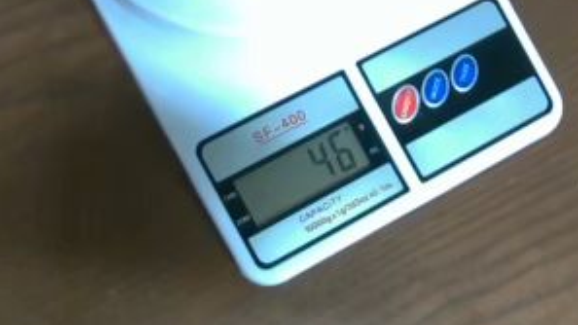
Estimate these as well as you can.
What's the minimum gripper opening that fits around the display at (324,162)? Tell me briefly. Best guess: 2.0 cm.
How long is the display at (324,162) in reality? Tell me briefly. It's 5.1 cm long.
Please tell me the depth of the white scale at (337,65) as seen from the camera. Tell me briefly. 25.2 cm, roughly.
